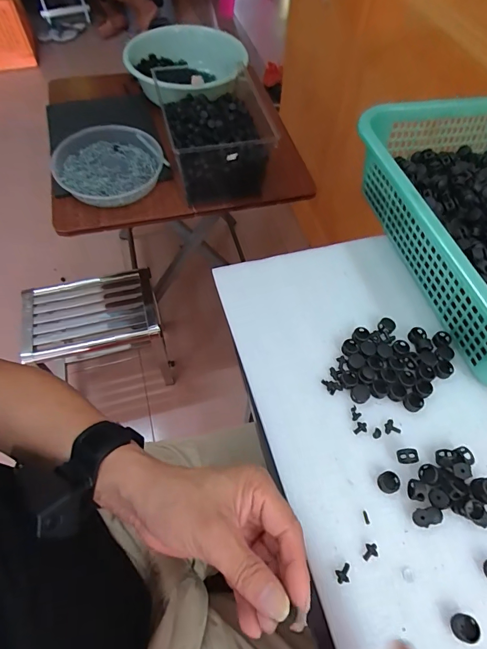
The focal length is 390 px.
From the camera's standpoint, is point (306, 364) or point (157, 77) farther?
point (157, 77)

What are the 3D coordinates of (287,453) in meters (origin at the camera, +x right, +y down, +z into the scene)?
(0.040, 0.117, 0.353)

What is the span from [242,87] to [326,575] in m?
1.03

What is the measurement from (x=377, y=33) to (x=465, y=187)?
0.86 metres

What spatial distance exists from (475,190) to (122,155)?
30.39 inches

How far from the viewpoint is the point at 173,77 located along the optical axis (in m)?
0.91

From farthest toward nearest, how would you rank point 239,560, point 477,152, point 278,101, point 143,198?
1. point 278,101
2. point 143,198
3. point 477,152
4. point 239,560

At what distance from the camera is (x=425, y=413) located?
37.4cm

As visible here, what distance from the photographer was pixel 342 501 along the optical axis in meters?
0.33

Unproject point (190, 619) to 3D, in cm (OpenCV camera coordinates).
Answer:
(-5.4, 30.5, 40.0)

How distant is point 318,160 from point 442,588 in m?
1.51

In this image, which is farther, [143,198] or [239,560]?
[143,198]

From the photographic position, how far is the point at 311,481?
1.119ft

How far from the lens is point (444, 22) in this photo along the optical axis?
3.216 feet

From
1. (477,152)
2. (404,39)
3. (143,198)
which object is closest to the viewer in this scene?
(477,152)

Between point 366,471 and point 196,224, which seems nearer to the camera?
point 366,471

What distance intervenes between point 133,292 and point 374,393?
76.1cm

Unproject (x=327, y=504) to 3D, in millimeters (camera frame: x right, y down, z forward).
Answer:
(72, 154, 331)

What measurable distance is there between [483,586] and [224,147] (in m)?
0.74

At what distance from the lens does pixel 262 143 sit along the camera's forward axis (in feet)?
2.45

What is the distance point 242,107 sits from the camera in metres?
0.87

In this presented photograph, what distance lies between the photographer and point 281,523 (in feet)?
0.84

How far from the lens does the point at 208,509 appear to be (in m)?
0.26
